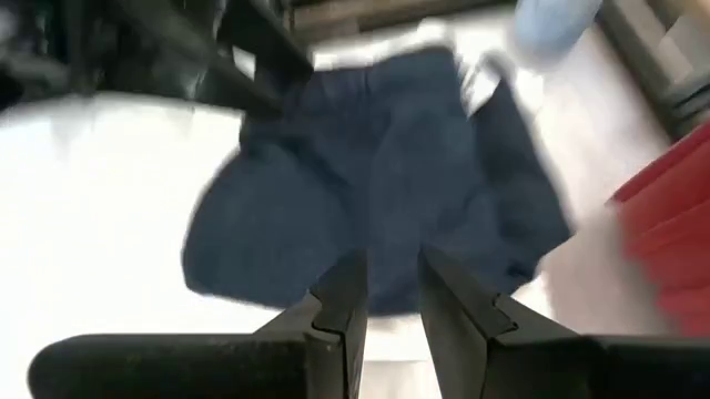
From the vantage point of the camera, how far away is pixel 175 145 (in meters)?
0.332

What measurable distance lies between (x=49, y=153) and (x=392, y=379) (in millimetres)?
368

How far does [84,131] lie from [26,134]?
0.058 metres

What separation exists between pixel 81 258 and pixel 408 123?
282mm

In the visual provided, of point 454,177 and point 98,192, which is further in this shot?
point 98,192

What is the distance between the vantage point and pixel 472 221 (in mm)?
221

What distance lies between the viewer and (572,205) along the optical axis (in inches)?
10.77

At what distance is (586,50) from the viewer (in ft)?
1.123

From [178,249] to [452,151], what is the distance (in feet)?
0.731

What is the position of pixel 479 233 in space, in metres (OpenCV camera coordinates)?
(0.076, 0.020, 0.220)

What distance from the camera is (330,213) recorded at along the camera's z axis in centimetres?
21.4

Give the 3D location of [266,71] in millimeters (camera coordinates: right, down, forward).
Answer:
(-54, -80, 220)

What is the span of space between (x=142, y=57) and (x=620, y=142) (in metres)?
0.341

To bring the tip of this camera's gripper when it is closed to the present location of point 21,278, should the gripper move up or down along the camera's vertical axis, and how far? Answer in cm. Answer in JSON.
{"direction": "down", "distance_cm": 4.4}

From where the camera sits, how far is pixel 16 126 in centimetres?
35.2

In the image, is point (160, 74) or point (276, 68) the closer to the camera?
point (160, 74)

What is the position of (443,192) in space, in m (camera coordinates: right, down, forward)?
(0.054, -0.005, 0.220)

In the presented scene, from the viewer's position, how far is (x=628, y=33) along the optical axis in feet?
1.137

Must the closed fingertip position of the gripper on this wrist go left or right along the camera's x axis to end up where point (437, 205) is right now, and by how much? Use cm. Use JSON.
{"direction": "right", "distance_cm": 4.0}

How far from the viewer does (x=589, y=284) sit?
24.6 cm

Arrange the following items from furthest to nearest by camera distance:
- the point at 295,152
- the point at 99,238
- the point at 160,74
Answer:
the point at 99,238
the point at 295,152
the point at 160,74

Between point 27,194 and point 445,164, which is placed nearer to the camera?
point 445,164

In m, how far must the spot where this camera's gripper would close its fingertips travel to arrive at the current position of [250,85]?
0.115

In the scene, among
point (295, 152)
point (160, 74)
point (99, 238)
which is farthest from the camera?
point (99, 238)

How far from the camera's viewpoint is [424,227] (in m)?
0.218

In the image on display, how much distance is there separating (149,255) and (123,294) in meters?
0.033

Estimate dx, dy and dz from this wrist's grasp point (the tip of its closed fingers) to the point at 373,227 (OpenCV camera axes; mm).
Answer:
(0, -3, 104)
